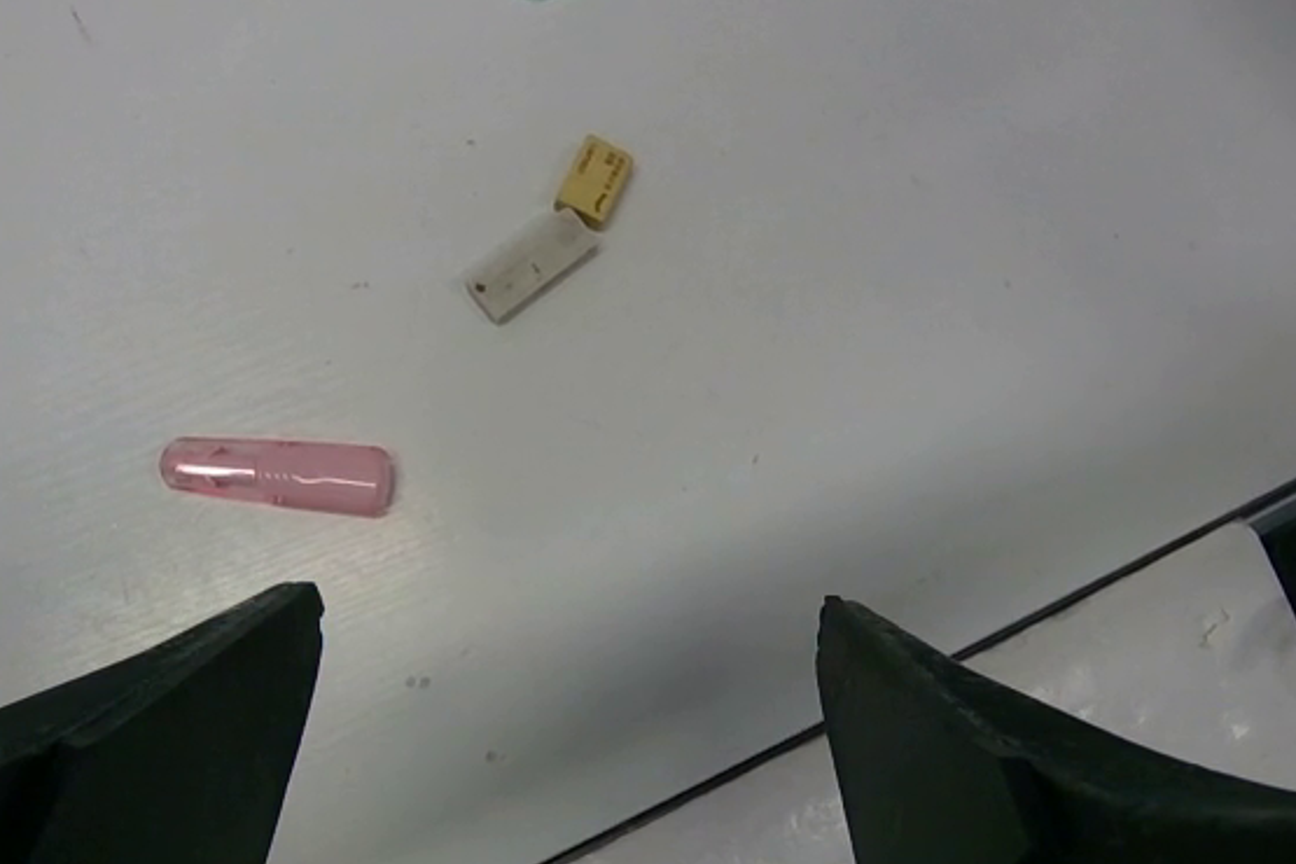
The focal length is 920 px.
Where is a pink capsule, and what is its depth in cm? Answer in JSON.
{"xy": [281, 472], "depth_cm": 34.8}
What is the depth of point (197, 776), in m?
0.106
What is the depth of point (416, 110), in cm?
38.0
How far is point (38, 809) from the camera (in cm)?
7.7
